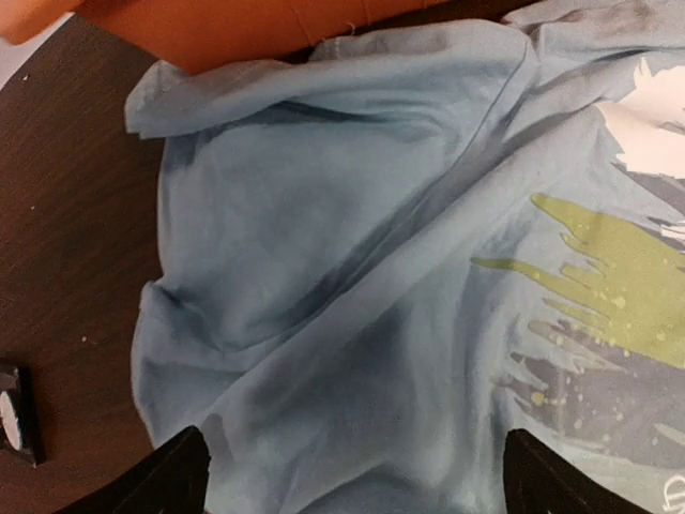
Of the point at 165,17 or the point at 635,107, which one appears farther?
the point at 635,107

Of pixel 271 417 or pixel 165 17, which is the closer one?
pixel 165 17

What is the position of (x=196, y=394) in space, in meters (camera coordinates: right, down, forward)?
(-0.055, 0.044, 0.113)

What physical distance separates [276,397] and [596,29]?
0.198 metres

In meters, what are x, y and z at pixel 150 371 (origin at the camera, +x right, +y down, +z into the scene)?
(-0.074, 0.038, 0.115)

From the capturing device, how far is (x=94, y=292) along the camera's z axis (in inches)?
6.17

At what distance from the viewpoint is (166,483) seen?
6.9 cm

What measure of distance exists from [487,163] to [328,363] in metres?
0.087

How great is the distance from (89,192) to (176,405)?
0.136m

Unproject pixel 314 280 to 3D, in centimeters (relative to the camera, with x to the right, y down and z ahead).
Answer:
(-1.3, 0.4, 11.9)

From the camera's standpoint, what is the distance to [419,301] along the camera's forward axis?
120mm

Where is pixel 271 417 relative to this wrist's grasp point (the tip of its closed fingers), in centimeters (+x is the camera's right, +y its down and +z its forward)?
(-2.9, -0.1, 2.3)

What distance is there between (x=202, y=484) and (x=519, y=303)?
0.118 m

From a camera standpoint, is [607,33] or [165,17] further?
[607,33]

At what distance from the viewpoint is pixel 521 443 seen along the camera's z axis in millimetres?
81

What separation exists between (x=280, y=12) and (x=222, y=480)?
0.569 ft

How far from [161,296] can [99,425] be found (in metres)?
0.105

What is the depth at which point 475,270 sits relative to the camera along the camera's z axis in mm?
117

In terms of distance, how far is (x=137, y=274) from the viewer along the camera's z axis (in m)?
0.151

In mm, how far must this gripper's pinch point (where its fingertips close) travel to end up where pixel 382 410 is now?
29

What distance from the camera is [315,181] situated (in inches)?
4.74

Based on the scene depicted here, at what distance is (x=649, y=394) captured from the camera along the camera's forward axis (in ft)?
0.341

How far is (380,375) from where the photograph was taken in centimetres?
12.1

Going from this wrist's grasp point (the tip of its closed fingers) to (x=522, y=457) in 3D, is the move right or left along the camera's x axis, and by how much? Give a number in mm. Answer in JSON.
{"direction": "right", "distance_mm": 44}

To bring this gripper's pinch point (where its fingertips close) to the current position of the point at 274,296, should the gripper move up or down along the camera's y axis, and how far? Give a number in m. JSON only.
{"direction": "up", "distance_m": 0.043}
